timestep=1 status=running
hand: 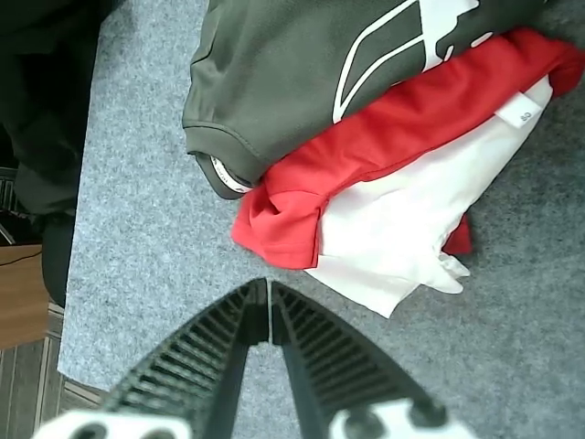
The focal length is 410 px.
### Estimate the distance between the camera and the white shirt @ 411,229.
234 millimeters

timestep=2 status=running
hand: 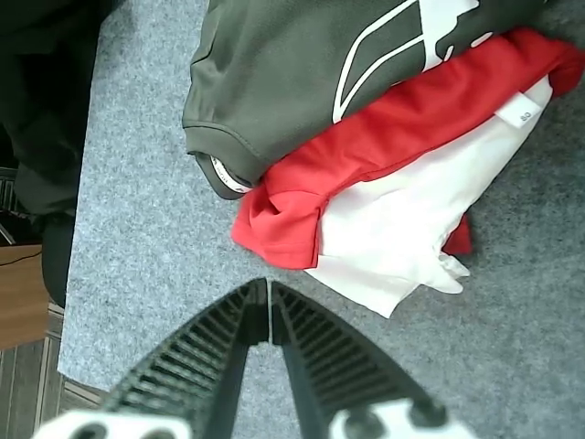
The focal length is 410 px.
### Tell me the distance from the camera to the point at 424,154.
230 millimeters

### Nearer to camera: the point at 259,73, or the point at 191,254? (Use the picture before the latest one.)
the point at 259,73

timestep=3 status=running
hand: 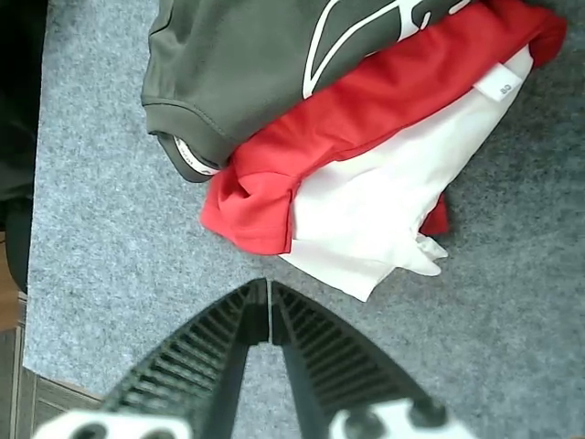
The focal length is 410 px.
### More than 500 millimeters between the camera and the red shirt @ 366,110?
nope

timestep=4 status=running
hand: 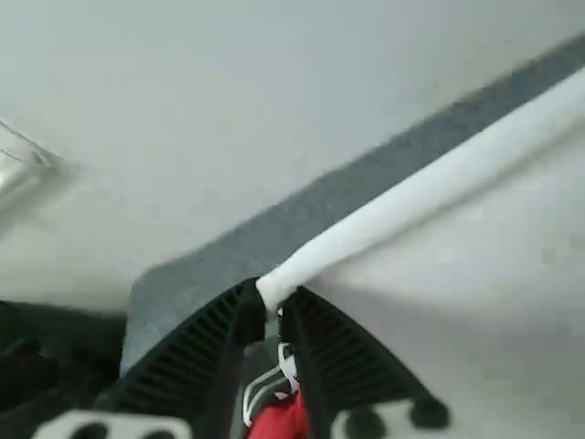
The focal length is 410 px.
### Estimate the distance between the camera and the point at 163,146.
515 millimeters

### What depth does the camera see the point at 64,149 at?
497 millimeters

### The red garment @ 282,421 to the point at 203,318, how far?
241 millimeters

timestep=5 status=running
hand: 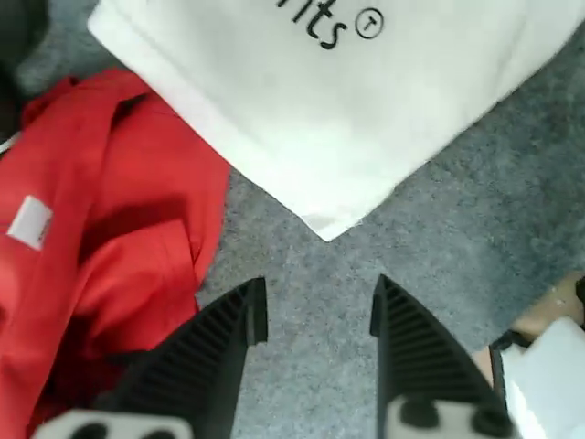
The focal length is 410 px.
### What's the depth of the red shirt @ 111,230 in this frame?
197 millimeters

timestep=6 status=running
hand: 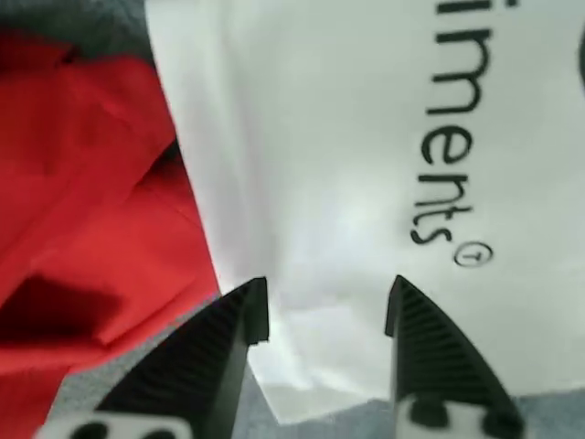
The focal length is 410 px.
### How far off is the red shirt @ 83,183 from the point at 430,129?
92 millimeters

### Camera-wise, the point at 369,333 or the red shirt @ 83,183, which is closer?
the red shirt @ 83,183

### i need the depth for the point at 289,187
125 millimeters

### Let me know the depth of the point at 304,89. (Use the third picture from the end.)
486 millimeters

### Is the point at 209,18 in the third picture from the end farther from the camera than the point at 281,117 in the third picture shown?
yep

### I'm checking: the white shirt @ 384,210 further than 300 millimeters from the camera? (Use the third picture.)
nope

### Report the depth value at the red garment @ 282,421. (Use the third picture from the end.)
314 millimeters

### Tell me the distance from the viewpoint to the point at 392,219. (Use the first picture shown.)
239 millimeters

